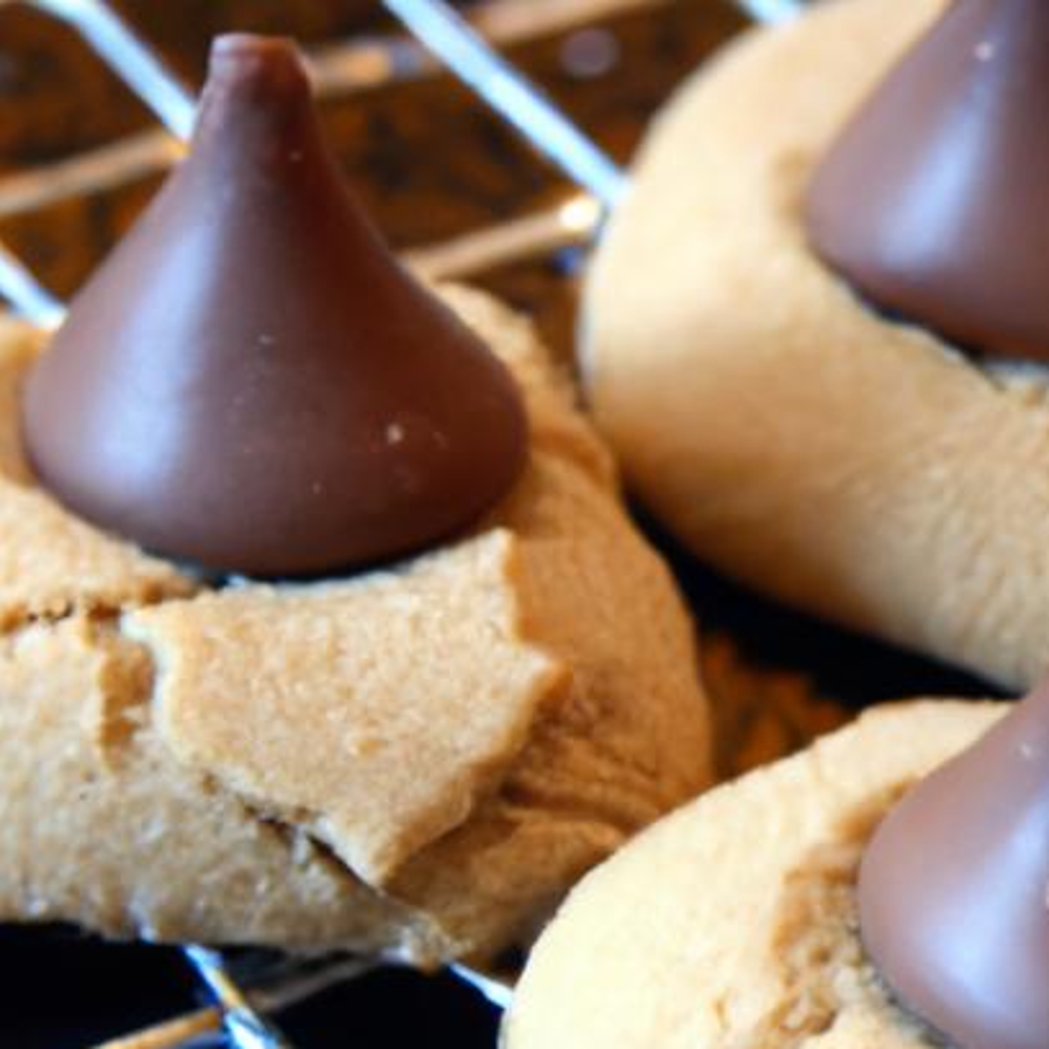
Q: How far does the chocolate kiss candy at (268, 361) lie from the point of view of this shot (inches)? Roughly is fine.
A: Roughly 7 inches.
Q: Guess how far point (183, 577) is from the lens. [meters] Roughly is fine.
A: Maybe 0.18 meters.
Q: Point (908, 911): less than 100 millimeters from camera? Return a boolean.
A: False
